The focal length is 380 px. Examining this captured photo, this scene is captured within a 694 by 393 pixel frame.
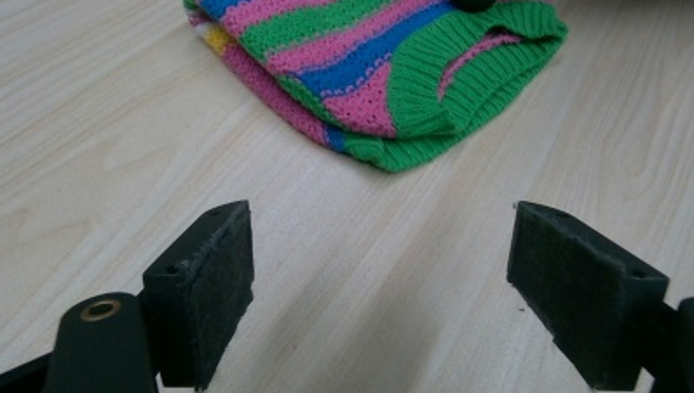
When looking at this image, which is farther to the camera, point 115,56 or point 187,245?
point 115,56

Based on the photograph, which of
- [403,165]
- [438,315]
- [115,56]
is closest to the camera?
[438,315]

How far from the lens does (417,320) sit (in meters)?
0.128

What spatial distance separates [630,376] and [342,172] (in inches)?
4.38

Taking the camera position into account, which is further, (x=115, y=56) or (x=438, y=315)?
(x=115, y=56)

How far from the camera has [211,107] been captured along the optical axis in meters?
0.168

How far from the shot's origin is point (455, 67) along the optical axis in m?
0.180

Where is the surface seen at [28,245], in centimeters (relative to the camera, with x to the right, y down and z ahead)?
(-11.2, 1.7, 13.2)

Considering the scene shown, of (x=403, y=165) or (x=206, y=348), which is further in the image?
(x=403, y=165)

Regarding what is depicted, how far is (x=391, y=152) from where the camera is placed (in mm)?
157

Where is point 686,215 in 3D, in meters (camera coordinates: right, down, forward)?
(0.142, 0.008, 0.157)

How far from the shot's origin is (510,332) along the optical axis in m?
0.128

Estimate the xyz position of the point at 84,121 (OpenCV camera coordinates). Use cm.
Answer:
(-11.1, -3.2, 15.9)

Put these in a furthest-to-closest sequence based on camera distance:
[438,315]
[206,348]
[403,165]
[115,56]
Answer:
[115,56]
[403,165]
[438,315]
[206,348]

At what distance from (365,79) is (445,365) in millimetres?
116

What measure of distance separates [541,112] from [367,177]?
0.094 meters

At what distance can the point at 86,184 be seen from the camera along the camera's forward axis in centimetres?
14.5

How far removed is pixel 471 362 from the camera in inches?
4.83

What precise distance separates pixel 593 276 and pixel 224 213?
3.04 inches

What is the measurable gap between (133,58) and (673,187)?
0.252 meters

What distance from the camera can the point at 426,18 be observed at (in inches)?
7.38

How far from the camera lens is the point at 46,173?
146 millimetres

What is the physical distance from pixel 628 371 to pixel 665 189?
5.25 inches
